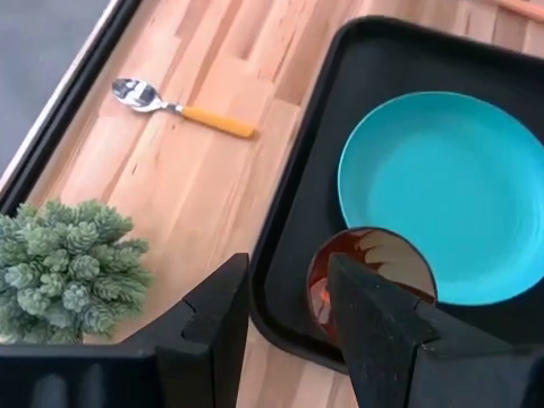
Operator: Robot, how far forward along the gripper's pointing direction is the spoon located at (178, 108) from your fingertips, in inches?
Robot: 15.6
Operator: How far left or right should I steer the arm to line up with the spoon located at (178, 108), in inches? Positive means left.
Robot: 4.6
